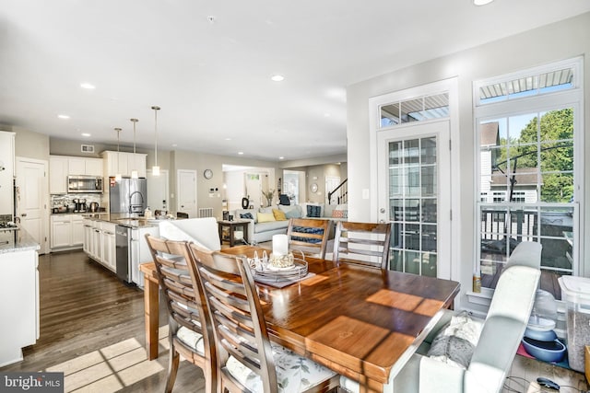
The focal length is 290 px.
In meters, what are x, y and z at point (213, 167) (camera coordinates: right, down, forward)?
(-2.80, -0.98, 9.87)

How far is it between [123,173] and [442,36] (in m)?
7.54

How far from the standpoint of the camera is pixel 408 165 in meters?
3.28

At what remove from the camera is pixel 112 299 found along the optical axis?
3564 mm

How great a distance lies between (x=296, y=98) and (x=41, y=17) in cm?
282

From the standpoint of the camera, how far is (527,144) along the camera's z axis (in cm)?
262

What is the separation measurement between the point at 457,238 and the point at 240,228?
5.13 m

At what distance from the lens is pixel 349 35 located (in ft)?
8.39

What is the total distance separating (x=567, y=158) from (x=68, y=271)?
6799 mm

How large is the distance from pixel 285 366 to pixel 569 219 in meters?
2.69

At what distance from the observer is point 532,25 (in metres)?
2.43

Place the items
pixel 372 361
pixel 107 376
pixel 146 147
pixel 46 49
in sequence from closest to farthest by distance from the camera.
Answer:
pixel 372 361
pixel 107 376
pixel 46 49
pixel 146 147

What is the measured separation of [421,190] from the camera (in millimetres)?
3188

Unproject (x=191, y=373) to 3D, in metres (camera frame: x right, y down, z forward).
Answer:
(-0.75, 1.28, 2.07)

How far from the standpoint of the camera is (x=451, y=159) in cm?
294

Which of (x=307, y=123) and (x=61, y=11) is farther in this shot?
(x=307, y=123)

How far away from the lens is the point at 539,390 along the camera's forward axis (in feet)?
5.96

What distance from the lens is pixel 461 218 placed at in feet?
9.45

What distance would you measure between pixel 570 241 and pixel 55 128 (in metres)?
8.06

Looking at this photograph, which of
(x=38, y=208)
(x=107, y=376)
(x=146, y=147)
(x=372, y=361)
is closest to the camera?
(x=372, y=361)

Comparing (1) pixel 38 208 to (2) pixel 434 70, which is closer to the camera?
(2) pixel 434 70

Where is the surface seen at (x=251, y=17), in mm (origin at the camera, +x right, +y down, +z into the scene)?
(-344, -1414, 2260)
